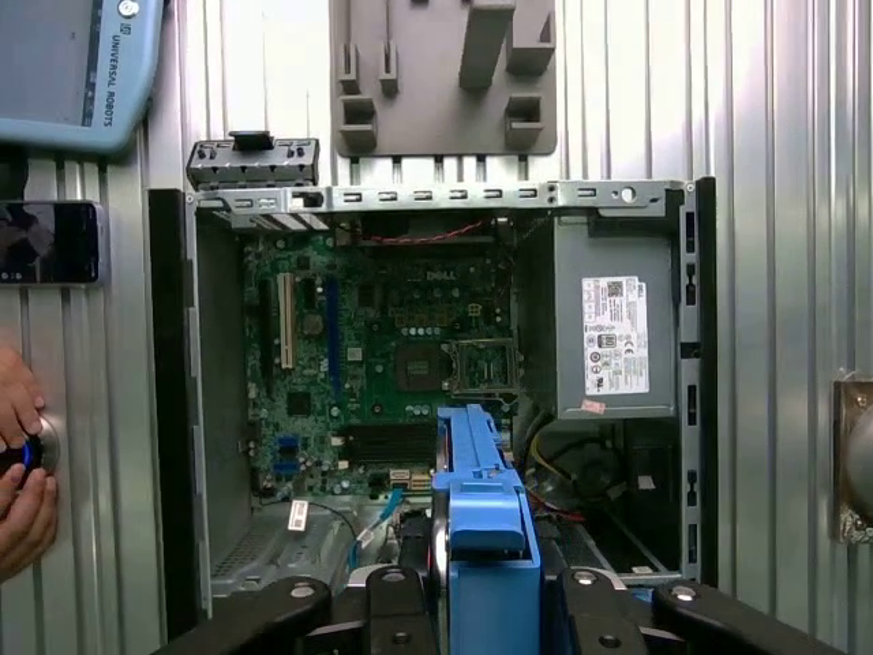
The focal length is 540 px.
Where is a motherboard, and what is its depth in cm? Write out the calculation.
Position in the image: (379, 335)
Endpoints: (247, 366), (517, 366)
Apparent size = 517 - 247 = 270 px
True size ~ 24.6 cm
Depth = focal length * true size / apparent size = 540 * 24.6 / 270 = 49.2 cm
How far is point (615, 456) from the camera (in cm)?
50.7
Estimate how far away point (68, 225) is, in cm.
49.2
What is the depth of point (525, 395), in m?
0.511
